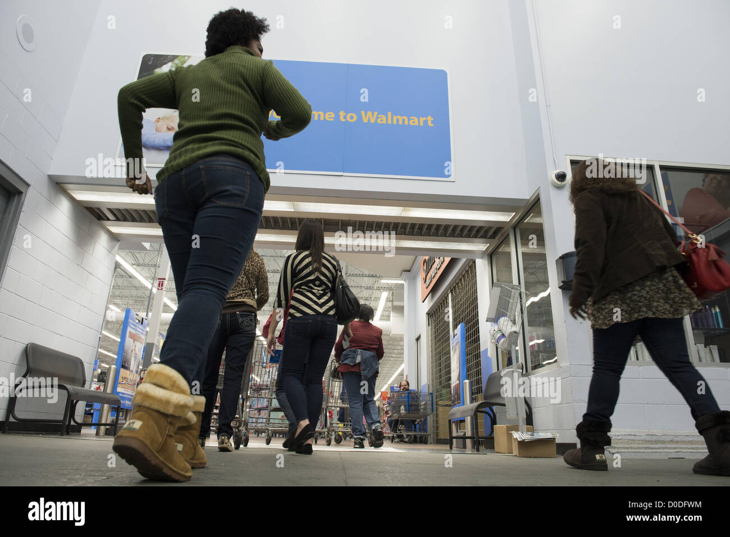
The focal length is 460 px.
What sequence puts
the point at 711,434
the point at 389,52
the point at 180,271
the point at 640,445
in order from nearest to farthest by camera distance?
1. the point at 180,271
2. the point at 711,434
3. the point at 640,445
4. the point at 389,52

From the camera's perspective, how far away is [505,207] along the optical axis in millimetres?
5887

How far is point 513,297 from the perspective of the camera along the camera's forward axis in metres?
5.14

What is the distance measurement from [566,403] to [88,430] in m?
10.1

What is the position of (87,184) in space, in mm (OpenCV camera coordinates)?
(-3381, -1026, 5559)

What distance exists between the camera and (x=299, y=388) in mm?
2963

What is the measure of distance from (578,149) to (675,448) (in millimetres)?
3320

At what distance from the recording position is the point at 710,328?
473cm

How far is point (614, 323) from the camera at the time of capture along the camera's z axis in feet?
7.26

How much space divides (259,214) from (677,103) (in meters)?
6.29

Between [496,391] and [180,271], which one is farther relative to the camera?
[496,391]

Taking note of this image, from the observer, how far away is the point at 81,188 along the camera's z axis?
224 inches

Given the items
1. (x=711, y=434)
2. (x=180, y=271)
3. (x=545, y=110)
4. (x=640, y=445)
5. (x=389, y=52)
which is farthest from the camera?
(x=389, y=52)

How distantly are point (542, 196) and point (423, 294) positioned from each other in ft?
22.3

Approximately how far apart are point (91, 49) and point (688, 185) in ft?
25.9

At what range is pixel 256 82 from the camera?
1.68 metres

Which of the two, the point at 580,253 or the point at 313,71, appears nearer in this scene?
the point at 580,253

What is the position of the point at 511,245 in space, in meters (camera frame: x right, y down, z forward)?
(2.02, -0.32, 6.29)

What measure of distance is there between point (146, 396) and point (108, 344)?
29598mm

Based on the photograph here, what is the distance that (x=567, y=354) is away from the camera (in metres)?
4.56

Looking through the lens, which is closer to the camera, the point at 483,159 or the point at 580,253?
the point at 580,253

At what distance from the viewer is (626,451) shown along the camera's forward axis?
4137 mm

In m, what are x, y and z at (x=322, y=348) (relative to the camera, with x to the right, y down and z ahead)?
(-0.29, 0.55, 3.15)
